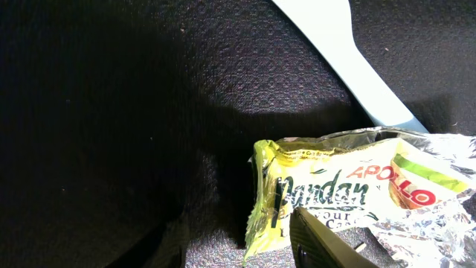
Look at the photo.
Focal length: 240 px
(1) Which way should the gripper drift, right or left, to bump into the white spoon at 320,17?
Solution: Right
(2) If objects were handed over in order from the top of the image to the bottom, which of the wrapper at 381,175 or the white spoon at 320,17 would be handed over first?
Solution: The white spoon
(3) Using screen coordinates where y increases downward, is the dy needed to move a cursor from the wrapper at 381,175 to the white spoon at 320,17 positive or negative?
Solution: Negative
